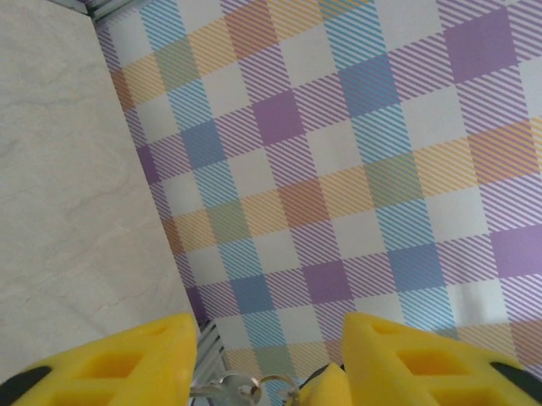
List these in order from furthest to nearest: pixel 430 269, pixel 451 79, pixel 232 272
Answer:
1. pixel 232 272
2. pixel 430 269
3. pixel 451 79

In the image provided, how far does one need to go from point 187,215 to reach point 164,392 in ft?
2.344

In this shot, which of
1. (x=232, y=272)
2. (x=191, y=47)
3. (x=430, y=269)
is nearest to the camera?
(x=430, y=269)

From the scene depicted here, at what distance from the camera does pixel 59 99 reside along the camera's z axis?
549 millimetres

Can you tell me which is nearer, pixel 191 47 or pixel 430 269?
pixel 430 269

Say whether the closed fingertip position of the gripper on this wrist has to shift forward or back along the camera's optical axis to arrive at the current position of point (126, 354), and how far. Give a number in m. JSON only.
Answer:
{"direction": "back", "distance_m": 0.023}

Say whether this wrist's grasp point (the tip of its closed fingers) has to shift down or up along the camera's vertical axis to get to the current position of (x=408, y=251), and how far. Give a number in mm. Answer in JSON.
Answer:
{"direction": "down", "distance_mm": 56}

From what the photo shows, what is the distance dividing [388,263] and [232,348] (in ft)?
1.406

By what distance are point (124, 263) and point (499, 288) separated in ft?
2.225

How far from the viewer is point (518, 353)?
611 millimetres

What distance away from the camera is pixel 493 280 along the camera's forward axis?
59.7 centimetres

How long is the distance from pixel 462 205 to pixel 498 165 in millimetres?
87

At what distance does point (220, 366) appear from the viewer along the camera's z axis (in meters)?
0.777

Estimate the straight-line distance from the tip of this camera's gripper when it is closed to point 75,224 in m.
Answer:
0.526

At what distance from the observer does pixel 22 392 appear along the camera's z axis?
0.055 metres

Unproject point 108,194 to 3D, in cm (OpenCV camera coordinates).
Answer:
(-28.5, -1.8, 60.0)

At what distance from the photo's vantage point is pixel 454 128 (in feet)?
1.853

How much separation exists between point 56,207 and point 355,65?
54.7cm

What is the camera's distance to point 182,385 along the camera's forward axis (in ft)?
0.264

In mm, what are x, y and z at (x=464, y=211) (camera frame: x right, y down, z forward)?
(353, 12, 587)

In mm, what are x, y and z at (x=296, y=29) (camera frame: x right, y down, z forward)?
(56, -322, 608)

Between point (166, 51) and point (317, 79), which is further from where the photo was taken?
point (166, 51)

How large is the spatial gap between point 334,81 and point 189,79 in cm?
30.2

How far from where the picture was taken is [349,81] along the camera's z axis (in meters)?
0.599

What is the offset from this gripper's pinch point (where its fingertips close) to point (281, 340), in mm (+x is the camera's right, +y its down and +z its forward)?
(34, 277, 666)

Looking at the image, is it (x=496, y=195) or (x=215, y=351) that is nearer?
(x=496, y=195)

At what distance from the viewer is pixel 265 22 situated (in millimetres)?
622
